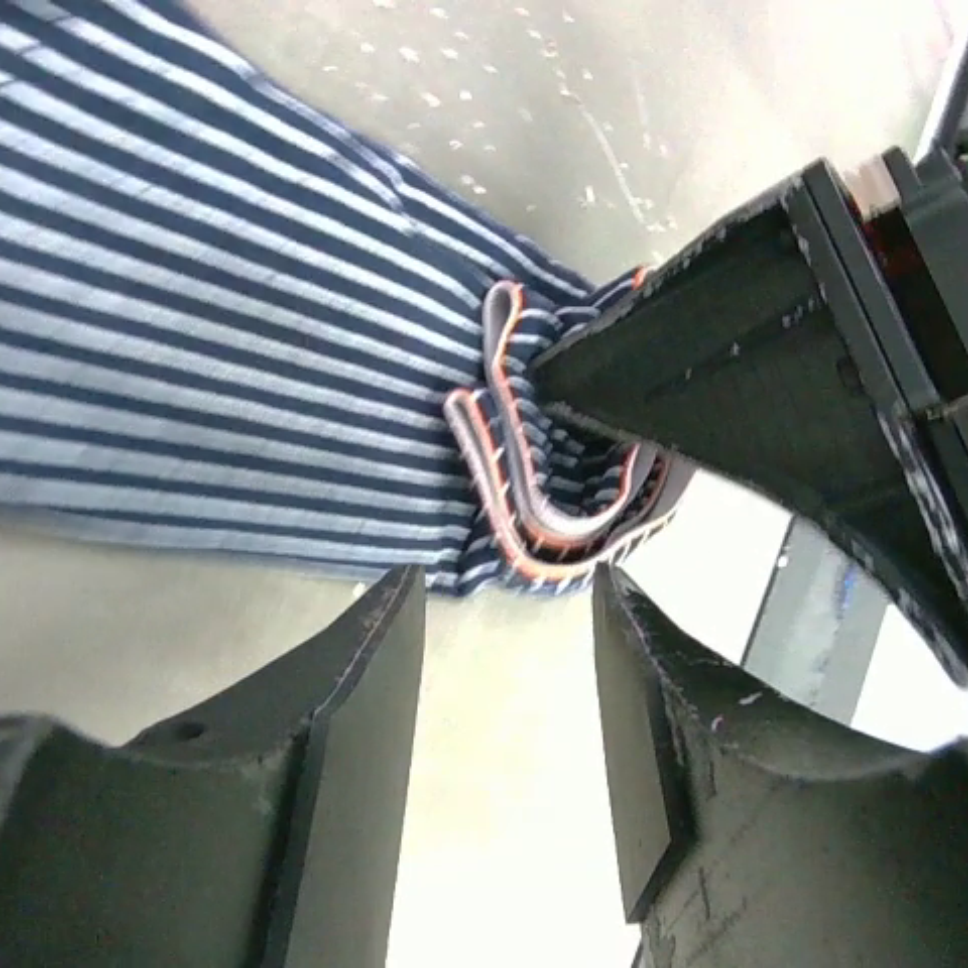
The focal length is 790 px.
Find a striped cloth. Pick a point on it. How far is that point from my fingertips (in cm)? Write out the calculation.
Where the fingertips would meet: at (505, 587), depth ≈ 14.9 cm
Striped cloth: at (160, 311), depth ≈ 15.4 cm
Ahead = object depth - fingertip depth = 15.4 - 14.9 = 0.5 cm
Right of the fingertips ≈ -6.8 cm
Down from the fingertips ≈ -5.3 cm
Total distance = √(ahead² + right² + down²) = √(0.5² + (-6.8)² + (-5.3)²) = 8.6 cm
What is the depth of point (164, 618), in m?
0.163
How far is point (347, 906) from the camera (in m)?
0.084
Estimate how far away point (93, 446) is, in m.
0.149
